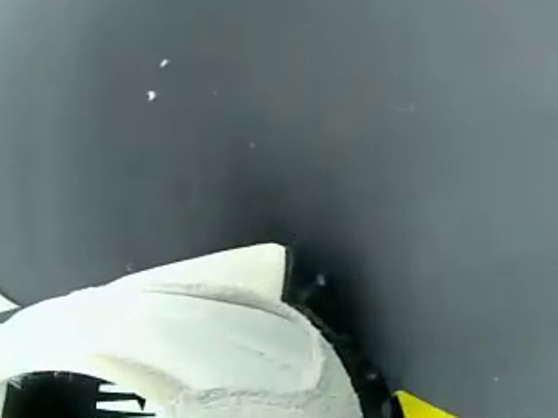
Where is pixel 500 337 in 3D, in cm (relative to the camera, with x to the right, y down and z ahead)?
(9.6, 5.5, 14.1)

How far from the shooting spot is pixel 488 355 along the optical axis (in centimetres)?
14.0

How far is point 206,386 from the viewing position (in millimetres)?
65

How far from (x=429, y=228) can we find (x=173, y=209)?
0.102 metres

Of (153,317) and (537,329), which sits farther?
(537,329)

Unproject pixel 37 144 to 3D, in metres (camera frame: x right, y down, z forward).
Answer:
(-0.115, -0.033, 0.155)

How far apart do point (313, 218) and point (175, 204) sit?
0.180 feet

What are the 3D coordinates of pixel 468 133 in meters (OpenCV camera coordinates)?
(0.078, -0.034, 0.147)

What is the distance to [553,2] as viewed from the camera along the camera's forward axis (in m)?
0.150

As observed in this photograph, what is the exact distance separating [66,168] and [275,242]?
10.0cm

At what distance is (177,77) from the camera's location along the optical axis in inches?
6.04

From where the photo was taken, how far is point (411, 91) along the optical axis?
0.149m

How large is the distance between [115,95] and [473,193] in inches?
6.25

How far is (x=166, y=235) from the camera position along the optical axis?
0.149 meters

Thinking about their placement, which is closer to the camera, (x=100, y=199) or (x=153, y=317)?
(x=153, y=317)

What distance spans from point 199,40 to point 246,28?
0.021m

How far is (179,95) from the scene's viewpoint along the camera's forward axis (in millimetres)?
153

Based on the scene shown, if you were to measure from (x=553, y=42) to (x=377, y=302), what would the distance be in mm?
161

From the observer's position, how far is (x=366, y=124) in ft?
0.488

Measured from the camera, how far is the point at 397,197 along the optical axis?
146 millimetres

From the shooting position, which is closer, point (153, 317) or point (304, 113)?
point (153, 317)
